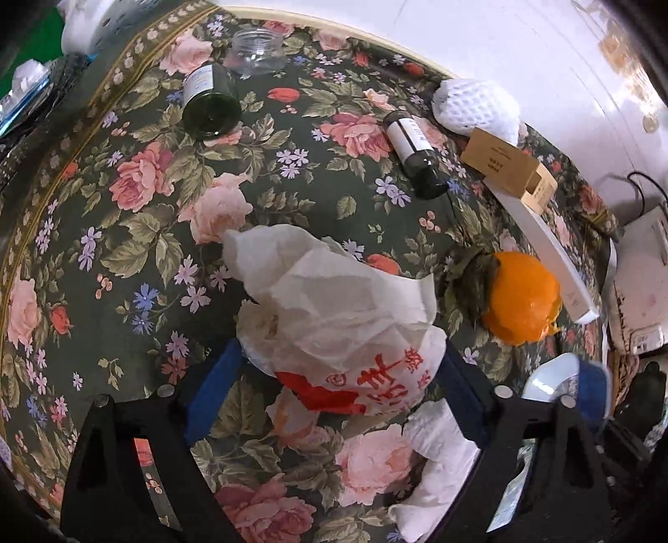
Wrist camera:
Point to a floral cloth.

column 138, row 234

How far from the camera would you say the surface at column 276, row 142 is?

about 16.3 centimetres

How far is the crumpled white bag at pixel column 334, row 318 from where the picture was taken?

about 8.2 centimetres

